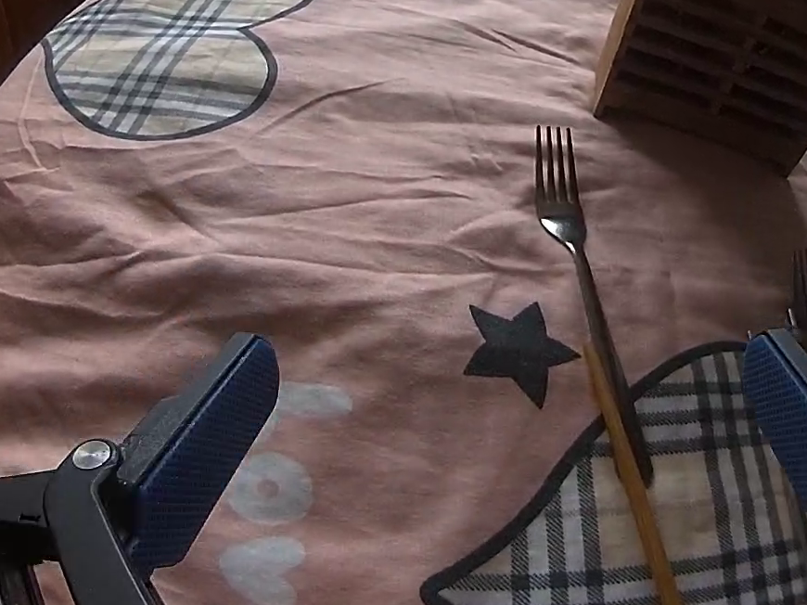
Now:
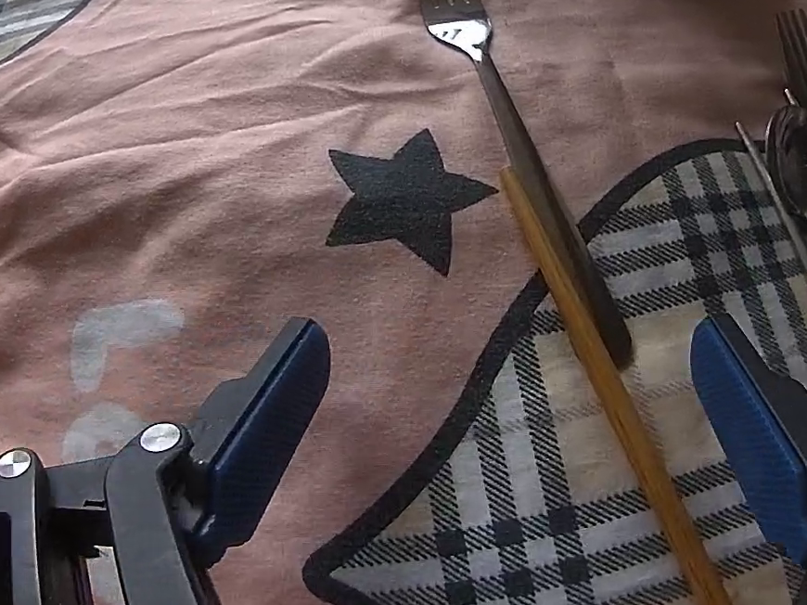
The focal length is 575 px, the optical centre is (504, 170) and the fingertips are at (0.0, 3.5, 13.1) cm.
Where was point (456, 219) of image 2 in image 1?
[552, 371]
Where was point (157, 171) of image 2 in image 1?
[335, 289]
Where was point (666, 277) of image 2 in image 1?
[682, 433]
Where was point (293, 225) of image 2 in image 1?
[442, 355]
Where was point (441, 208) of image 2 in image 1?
[543, 362]
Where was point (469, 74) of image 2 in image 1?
[569, 265]
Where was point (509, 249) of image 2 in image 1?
[584, 397]
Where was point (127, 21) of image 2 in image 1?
[297, 144]
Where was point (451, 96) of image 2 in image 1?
[554, 279]
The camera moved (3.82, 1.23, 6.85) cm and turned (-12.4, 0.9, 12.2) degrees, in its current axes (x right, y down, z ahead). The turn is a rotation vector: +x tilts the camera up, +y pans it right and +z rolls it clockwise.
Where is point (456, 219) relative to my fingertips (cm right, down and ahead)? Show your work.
In image 1: (552, 371)
Lens distortion: small
Corrected for the turn = (552, 371) rotated by (12.4, -0.9, -12.2) degrees = (567, 227)
Parallax in x = 567 - 456 = 111 px
Pixels from centre = 567 - 504 = 63 px
Depth = (focal length * move right - pixels from centre * move ahead) / parallax = (575 * 3.82 - 63 * 6.85) / 111 = (2196.5 - 431.55) / 111 = 1764.95 / 111 = 15.9 cm
Right of the camera = (x - centre x) * depth / focal length = (456 - 504) * 15.9 / 575 = -1.3 cm
Down from the camera = (y - centre y) * depth / focal length = (219 - 170) * 15.9 / 575 = 1.4 cm
From the fingertips = (right, down, depth) - fingertips = (-1.3, 1.4, 15.9) - (0.0, 3.5, 13.1) = (-1.3, -2.1, 2.8) cm
If I closed now, would that point be between the fingertips? no
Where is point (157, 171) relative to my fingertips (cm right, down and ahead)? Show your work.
In image 1: (335, 289)
Lens distortion: too large to triangulate
Depth: about 14.3 cm
Right of the camera: about -10.0 cm
Down from the camera: about 0.0 cm
From the fingertips = (right, down, depth) - fingertips = (-10.0, 0.0, 14.3) - (0.0, 3.5, 13.1) = (-10.0, -3.5, 1.2) cm
If I closed now, would that point be between the fingertips? no
